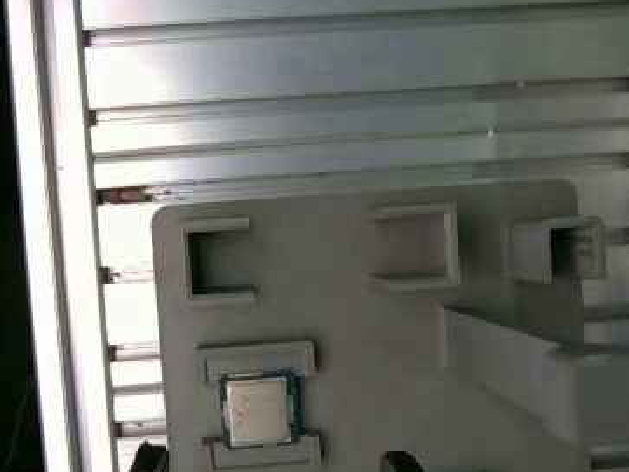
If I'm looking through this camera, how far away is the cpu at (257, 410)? 334 mm, roughly.
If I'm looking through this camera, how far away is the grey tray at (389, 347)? 355 mm, roughly.
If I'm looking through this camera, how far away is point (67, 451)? 338 mm, roughly.
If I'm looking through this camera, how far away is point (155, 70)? 345 mm, roughly.
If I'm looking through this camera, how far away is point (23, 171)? 335 mm, roughly.
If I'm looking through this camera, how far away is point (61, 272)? 341 mm, roughly.
